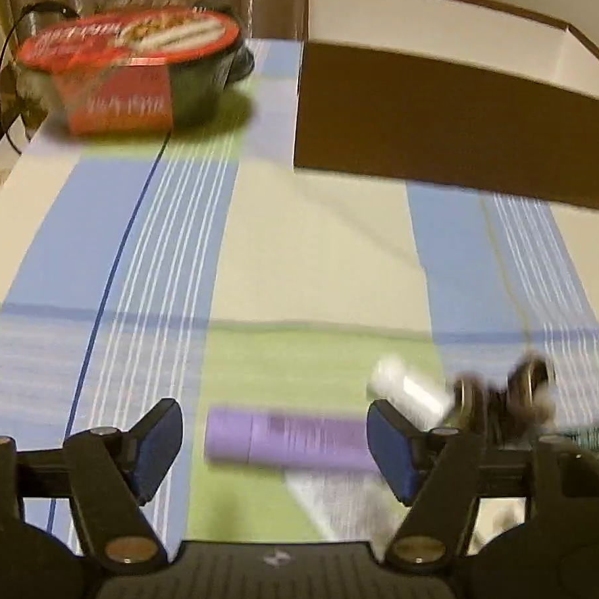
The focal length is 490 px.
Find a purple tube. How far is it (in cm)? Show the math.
Position in the image: (303, 441)
Edge pixels: (290, 467), (294, 413)
Apparent size = sqrt((294 - 290)^2 + (467 - 413)^2) = 54 px
Actual size: about 2.7 cm
Distance from the camera = focal length * actual size / apparent size = 490 * 2.7 / 54 = 24.5 cm
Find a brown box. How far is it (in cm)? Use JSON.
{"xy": [423, 85], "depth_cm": 33.6}
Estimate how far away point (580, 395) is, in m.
0.279
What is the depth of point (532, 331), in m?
0.313
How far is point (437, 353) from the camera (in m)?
0.300
